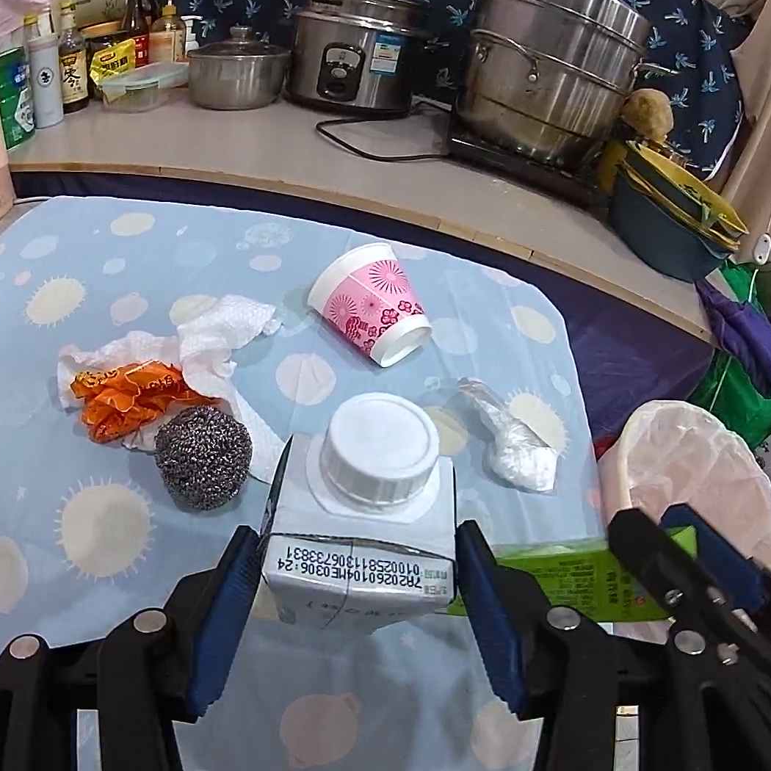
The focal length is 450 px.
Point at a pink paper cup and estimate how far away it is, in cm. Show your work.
Position in the image: (362, 294)
Edges: (344, 336), (405, 275)
Size in the image = sqrt((405 - 344)^2 + (336 - 275)^2) = 86 px
Actual size: about 6.8 cm
Distance = focal length * actual size / size in the image = 450 * 6.8 / 86 = 35.6 cm
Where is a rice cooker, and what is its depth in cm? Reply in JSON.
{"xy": [362, 35], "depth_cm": 54.1}
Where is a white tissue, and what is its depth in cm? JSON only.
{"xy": [203, 343], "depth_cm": 27.0}
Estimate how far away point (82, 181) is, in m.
0.497
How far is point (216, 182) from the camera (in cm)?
48.2
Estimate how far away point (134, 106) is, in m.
0.598
